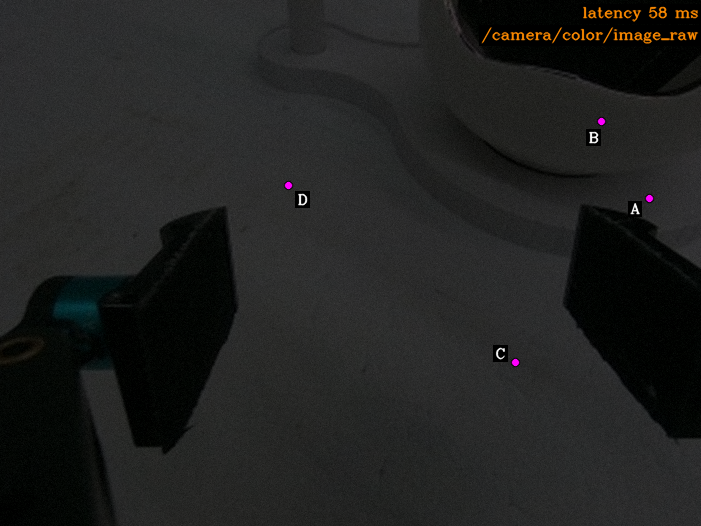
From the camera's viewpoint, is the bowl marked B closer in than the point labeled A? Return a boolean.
true
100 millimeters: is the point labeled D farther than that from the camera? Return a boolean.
true
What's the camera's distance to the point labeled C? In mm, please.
162
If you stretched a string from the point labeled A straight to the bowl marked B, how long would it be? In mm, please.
68
